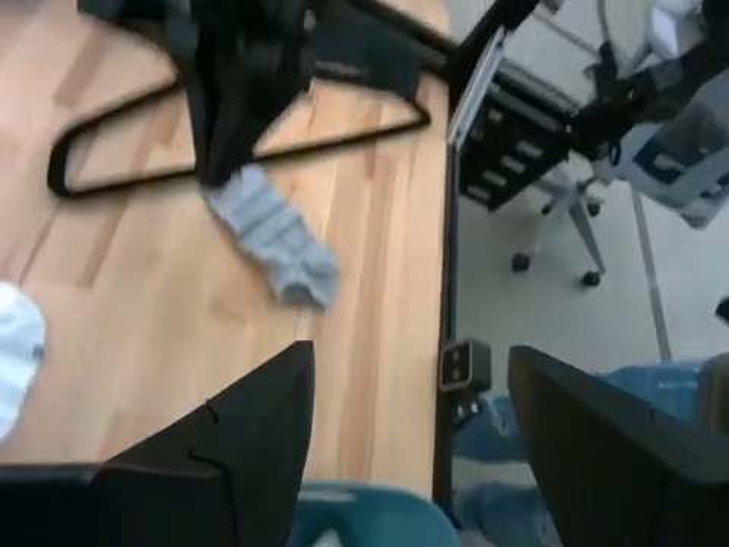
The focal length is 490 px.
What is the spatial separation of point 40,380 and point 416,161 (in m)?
0.445

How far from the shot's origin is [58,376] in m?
0.343

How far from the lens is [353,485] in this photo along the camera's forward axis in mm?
309

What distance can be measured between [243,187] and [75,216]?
0.144 metres

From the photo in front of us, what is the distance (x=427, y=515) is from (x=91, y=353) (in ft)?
0.866

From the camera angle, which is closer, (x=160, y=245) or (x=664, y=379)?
(x=160, y=245)

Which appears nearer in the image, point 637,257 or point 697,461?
point 697,461

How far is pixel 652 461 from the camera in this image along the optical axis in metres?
0.060

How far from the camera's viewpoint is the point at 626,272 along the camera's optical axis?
2.302 metres

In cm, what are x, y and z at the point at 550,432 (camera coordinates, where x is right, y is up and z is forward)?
(3.3, -2.8, 8.6)

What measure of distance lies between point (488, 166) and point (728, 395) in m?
0.519

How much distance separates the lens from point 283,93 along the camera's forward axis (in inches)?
10.37

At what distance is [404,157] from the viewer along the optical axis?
23.55 inches

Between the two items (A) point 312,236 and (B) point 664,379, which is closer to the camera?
(A) point 312,236

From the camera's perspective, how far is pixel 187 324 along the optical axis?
15.62 inches

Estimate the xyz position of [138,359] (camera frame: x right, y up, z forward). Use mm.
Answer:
(-170, -65, 370)

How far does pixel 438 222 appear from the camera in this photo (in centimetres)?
57.7

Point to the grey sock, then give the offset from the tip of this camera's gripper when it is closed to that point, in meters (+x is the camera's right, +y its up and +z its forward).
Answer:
(277,249), offset (-0.091, 0.042, 0.342)
